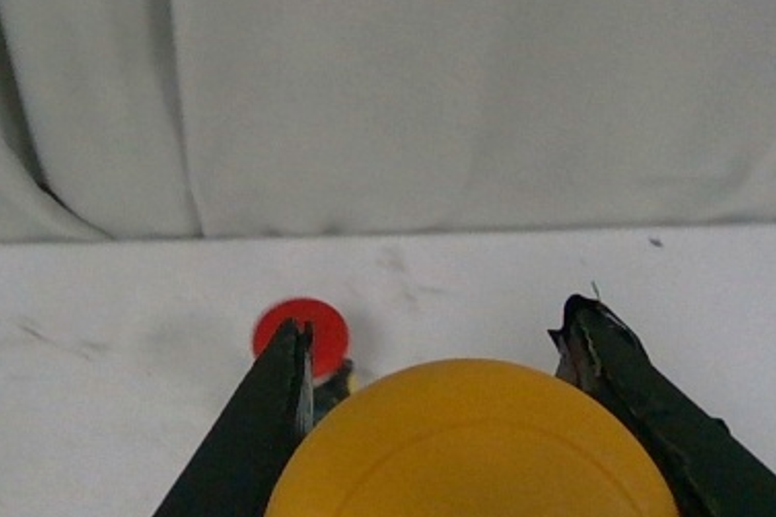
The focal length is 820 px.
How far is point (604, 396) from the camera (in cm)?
8.3
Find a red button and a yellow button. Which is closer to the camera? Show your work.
Red button: at (315, 312), depth ~ 32.3 cm
Yellow button: at (470, 495), depth ~ 6.5 cm
Depths: 6.5 < 32.3
Closer: yellow button
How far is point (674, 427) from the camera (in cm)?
7.5
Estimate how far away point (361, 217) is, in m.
0.434
